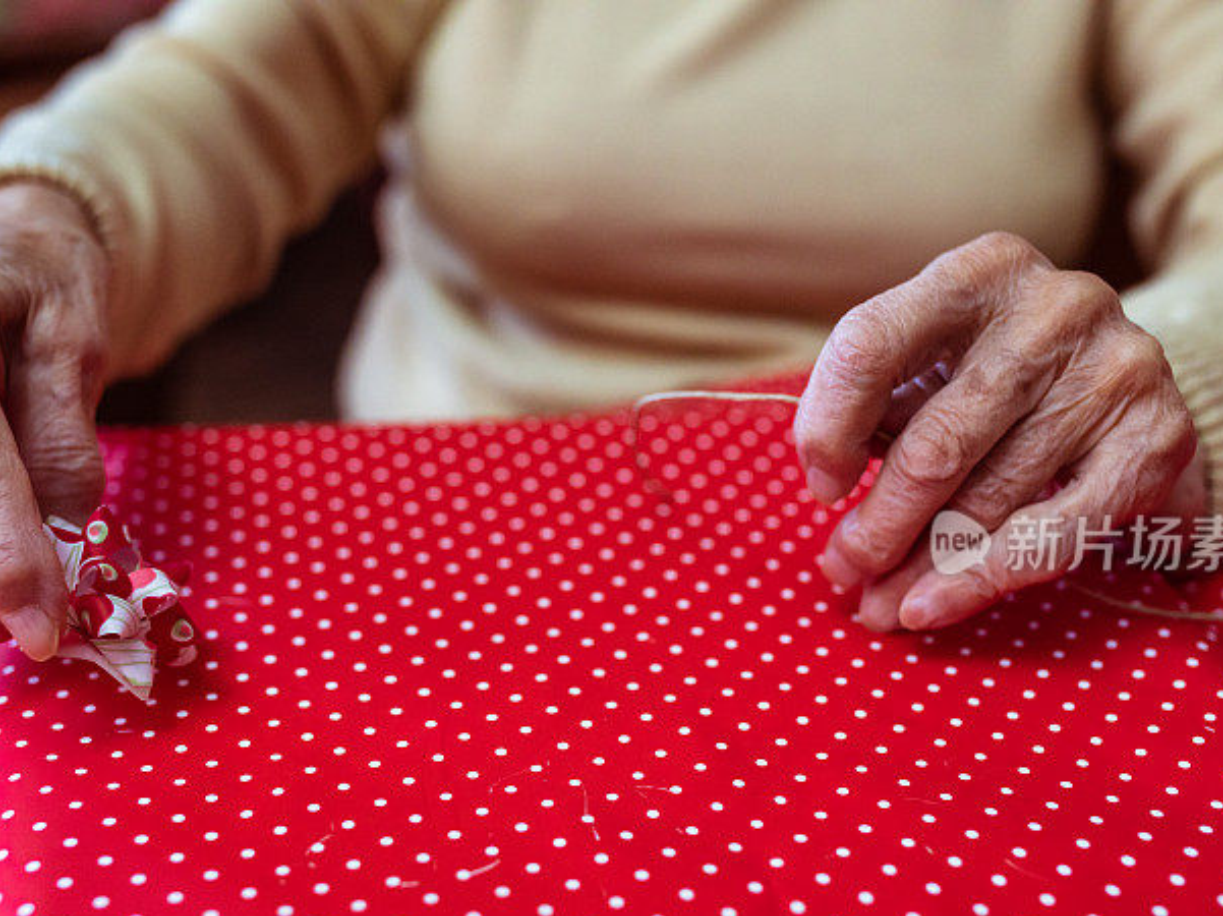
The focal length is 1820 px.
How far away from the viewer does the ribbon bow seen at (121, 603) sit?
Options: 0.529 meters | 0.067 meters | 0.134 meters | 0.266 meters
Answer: 0.529 meters
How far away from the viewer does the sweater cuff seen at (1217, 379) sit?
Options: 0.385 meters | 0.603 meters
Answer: 0.603 meters
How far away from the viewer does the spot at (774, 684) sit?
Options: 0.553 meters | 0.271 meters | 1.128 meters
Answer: 0.553 meters
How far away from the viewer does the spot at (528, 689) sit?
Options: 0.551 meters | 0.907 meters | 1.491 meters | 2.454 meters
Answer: 0.551 meters
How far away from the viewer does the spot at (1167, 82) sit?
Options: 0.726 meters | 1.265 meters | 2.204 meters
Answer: 0.726 meters
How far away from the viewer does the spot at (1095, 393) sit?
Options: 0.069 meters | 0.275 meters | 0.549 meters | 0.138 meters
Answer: 0.549 meters
